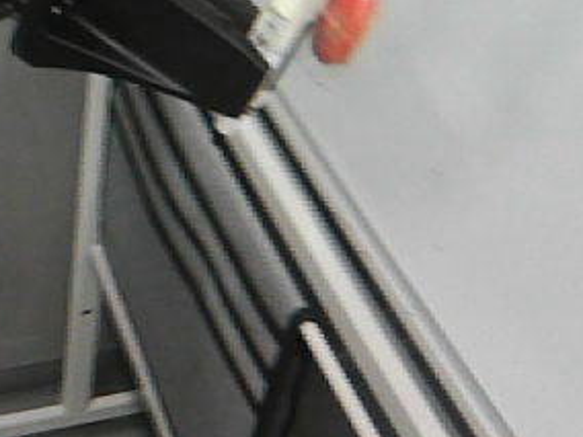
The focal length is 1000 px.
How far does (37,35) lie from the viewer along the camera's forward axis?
0.292 m

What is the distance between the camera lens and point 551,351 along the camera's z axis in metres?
0.415

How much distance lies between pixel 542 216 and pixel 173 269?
1.576ft

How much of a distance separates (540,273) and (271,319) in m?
0.271

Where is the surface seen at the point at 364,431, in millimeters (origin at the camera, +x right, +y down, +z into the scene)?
(41, 121, 564)

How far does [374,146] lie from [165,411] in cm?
46.3

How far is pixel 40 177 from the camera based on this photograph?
1104 millimetres

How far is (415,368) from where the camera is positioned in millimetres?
520

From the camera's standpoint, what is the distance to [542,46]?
40.3 cm

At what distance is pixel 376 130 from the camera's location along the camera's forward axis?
521 mm

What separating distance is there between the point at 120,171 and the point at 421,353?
531 mm

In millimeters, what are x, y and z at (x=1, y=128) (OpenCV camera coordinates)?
(-303, -94, 1046)

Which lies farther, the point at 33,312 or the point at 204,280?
the point at 33,312

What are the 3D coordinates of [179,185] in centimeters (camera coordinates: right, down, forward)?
(-8.9, -2.6, 80.1)

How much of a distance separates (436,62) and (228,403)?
0.366 metres

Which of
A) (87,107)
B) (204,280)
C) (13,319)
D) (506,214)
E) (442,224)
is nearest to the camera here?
(506,214)

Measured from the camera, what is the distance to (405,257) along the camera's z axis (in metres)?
0.507

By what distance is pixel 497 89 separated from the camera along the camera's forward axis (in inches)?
16.92

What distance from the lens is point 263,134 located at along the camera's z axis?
0.665m

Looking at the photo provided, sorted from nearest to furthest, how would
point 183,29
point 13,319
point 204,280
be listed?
point 183,29 < point 204,280 < point 13,319

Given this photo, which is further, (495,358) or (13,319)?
(13,319)

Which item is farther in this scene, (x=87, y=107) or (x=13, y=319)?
(x=13, y=319)

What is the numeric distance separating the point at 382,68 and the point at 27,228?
2.400 feet
